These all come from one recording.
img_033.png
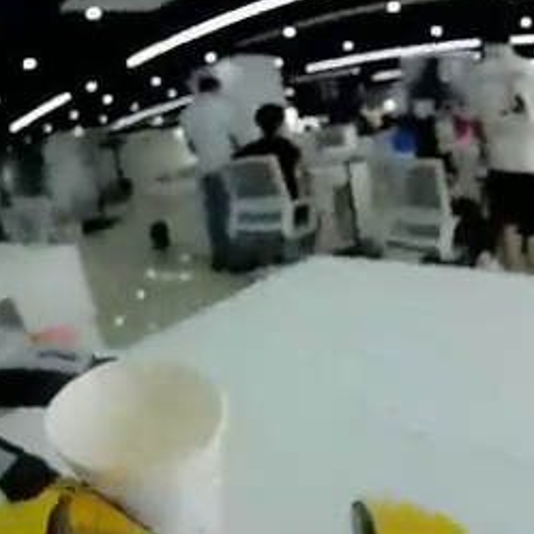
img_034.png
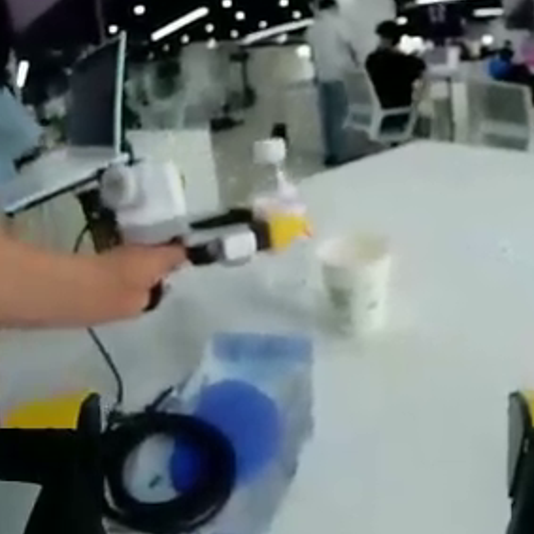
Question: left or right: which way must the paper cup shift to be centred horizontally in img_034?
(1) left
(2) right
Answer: (1) left

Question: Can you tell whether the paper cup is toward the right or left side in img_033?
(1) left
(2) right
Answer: (1) left

